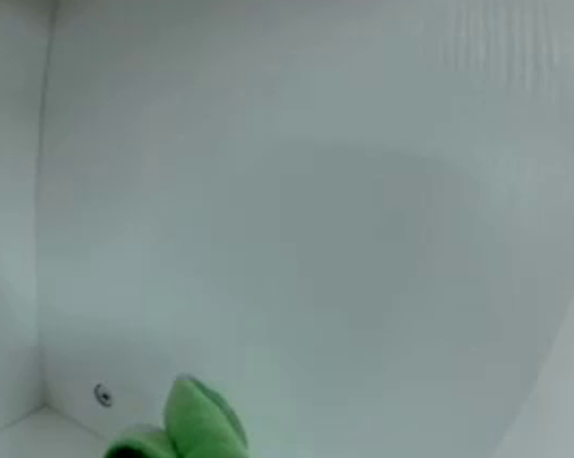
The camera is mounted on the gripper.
**Question:** Now find how far the spot at pixel [338, 334] is from the spot at pixel [400, 84]. Report lengths in inches. Return JSON.
**Answer:** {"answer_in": 3.4}

**Question:** Tell me the distance between the camera and the spot at pixel [338, 334]. Report lengths in inches. Return JSON.
**Answer:** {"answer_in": 4.7}

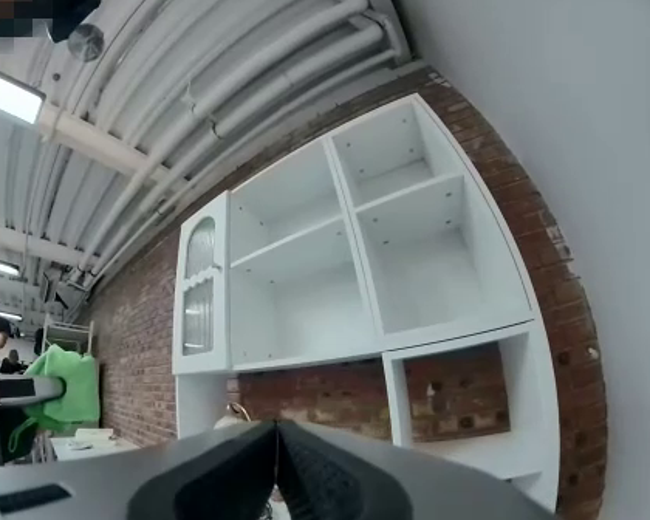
**Question:** Now find how far the spot at pixel [130, 283] is from the spot at pixel [424, 359]. Report lengths in inches. Return JSON.
**Answer:** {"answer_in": 103.4}

**Question:** Tell me the distance between the camera and the spot at pixel [195, 463]. Report lengths in inches. Return JSON.
**Answer:** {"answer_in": 1.8}

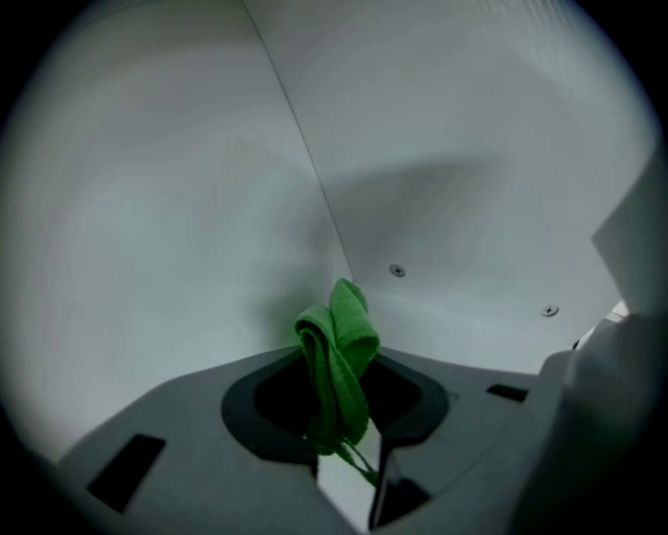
**Question:** Now find how far the green cloth at [350, 327] is from the spot at pixel [288, 354]. Report lengths in inches. Return JSON.
**Answer:** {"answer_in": 1.4}

**Question:** Tell me the distance between the camera and the green cloth at [350, 327]. Report lengths in inches. Return JSON.
**Answer:** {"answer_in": 3.1}

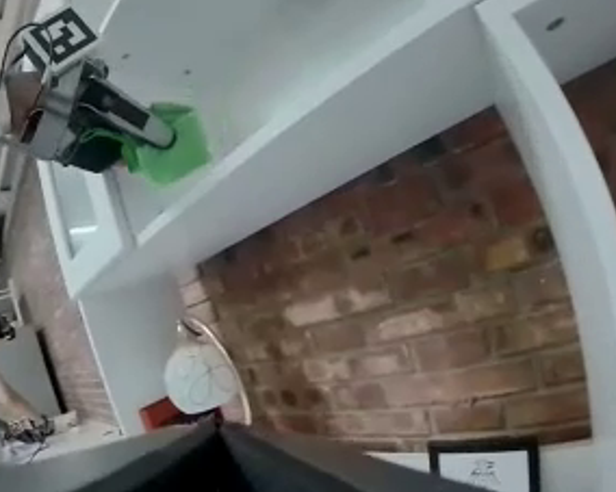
**Question:** Now find how far the brick wall at [432, 276] is from the spot at pixel [421, 170]. Report lengths in inches. Return JSON.
**Answer:** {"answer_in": 6.2}

**Question:** Tell me the distance between the camera and the brick wall at [432, 276]. Report lengths in inches. Return JSON.
**Answer:** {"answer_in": 19.9}

